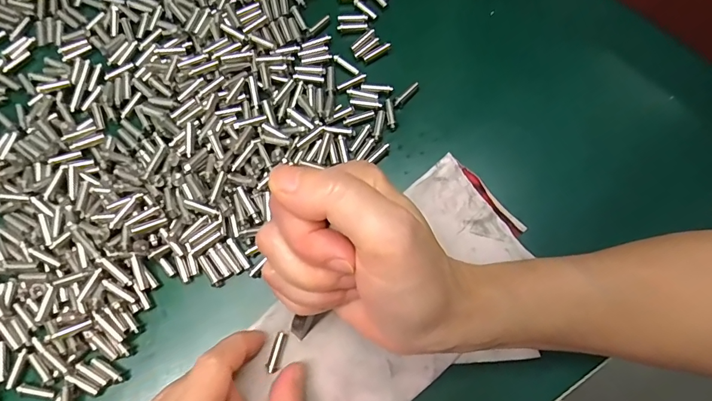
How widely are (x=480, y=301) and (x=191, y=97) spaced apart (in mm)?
213

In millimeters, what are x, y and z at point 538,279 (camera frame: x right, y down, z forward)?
(77, 33, 181)

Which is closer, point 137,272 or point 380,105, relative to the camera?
point 137,272

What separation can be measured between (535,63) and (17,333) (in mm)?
440

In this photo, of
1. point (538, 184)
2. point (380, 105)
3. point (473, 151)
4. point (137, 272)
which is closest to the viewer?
point (137, 272)

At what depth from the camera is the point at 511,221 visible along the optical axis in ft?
0.813

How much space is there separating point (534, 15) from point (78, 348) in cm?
41.8

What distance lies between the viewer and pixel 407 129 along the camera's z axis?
272 millimetres

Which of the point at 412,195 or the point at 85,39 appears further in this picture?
the point at 85,39

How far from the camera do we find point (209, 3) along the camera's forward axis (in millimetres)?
289

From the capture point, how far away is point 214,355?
7.51 inches

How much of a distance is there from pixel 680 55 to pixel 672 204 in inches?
5.33

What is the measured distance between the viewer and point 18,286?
0.239 m

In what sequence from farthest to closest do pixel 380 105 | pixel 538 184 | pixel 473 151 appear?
pixel 473 151, pixel 538 184, pixel 380 105

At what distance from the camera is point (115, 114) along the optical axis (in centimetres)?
27.2

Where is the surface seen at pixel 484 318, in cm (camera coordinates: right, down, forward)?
(5.1, 4.7, 17.1)

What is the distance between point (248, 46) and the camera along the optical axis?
285mm

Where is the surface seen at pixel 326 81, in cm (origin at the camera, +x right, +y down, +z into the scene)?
(-1.9, -7.9, 27.7)

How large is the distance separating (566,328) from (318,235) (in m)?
0.113

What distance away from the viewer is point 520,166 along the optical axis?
1.605ft

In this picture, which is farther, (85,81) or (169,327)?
(85,81)

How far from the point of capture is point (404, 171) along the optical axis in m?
0.263

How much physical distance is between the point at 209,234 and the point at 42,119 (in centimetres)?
14.0
